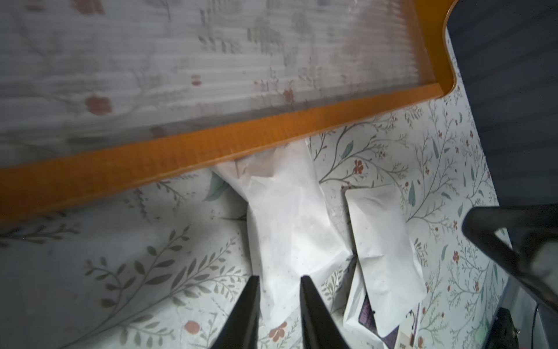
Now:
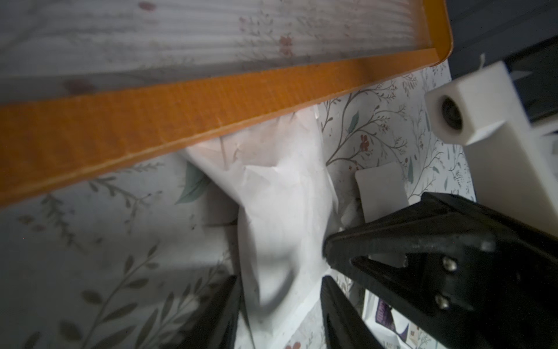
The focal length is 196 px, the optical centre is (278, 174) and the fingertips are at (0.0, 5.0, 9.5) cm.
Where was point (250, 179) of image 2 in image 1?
[253, 184]
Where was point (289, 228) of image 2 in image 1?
[282, 219]
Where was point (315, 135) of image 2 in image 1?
[305, 156]
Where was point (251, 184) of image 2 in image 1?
[254, 188]
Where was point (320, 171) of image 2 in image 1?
[311, 182]
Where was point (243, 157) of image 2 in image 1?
[250, 171]
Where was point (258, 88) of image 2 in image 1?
[259, 129]
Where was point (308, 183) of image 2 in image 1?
[299, 190]
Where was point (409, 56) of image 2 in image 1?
[409, 92]
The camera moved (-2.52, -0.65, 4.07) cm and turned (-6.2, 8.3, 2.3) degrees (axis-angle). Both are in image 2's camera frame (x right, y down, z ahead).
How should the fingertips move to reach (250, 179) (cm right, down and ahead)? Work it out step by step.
Match in image 1: (253, 184)
Lens distortion: small
Without the rotation = (253, 184) rotated by (6.2, -8.3, -2.3) degrees = (223, 164)
Parallax in x = 223 - 250 = -27 px
Pixels from centre = 223 - 278 = -55 px
Depth = (focal length * move right - pixels from centre * move ahead) / parallax = (196 * (-2.52) - (-55) * 4.07) / (-27) = (-493.92 - (-223.85)) / (-27) = -270.07 / (-27) = 10.0 cm
Right of the camera = (x - centre x) * depth / focal length = (250 - 278) * 10.0 / 196 = -1.4 cm
Down from the camera = (y - centre y) * depth / focal length = (179 - 174) * 10.0 / 196 = 0.3 cm
Offset = (right, down, depth) - fingertips = (-1.4, 0.3, 10.0) - (0.0, 5.0, 9.5) = (-1.4, -4.7, 0.5) cm
Between the fingers? no
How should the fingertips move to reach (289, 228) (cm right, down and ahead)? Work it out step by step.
Match in image 1: (282, 219)
Lens distortion: small
Without the rotation = (282, 219) rotated by (6.2, -8.3, -2.3) degrees = (255, 198)
Parallax in x = 255 - 289 = -34 px
Pixels from centre = 255 - 278 = -23 px
Depth = (focal length * move right - pixels from centre * move ahead) / parallax = (196 * (-2.52) - (-23) * 4.07) / (-34) = (-493.92 - (-93.61)) / (-34) = -400.31 / (-34) = 11.8 cm
Right of the camera ~ 0.7 cm
Down from the camera ~ 3.1 cm
Offset = (right, down, depth) - fingertips = (0.7, 3.1, 11.8) - (0.0, 5.0, 9.5) = (0.7, -1.9, 2.3) cm
Between the fingers? no
